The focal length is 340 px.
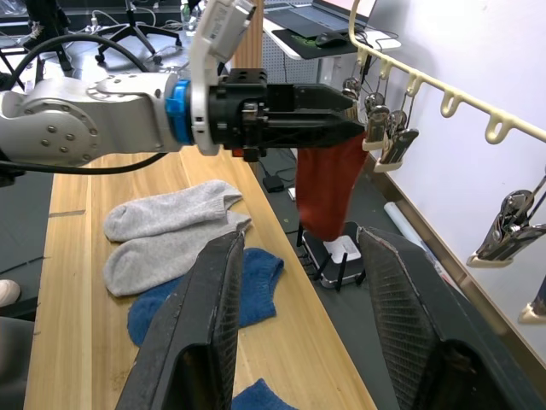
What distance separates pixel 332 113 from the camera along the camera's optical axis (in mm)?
257

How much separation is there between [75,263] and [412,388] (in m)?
0.435

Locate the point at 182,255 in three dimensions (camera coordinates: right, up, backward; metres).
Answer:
(-0.114, -0.065, -0.418)

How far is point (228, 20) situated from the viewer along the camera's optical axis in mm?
220

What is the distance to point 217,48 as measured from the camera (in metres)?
0.232

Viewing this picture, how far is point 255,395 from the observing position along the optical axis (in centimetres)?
31.0

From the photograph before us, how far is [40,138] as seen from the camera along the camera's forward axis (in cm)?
23.7

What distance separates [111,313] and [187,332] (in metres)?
0.355

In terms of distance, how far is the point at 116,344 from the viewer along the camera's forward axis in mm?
339

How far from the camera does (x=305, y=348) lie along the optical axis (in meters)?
0.355

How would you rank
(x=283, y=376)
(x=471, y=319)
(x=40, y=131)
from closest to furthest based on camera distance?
(x=471, y=319)
(x=40, y=131)
(x=283, y=376)

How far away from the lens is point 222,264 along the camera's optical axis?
0.255ft

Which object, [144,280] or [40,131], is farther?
[144,280]

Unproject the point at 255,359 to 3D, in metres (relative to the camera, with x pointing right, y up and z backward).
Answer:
(-0.018, -0.159, -0.342)

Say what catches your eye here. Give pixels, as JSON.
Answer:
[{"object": "hanging red sock", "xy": [328, 192]}]

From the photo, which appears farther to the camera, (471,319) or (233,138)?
(233,138)

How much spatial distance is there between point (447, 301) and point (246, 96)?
214 mm
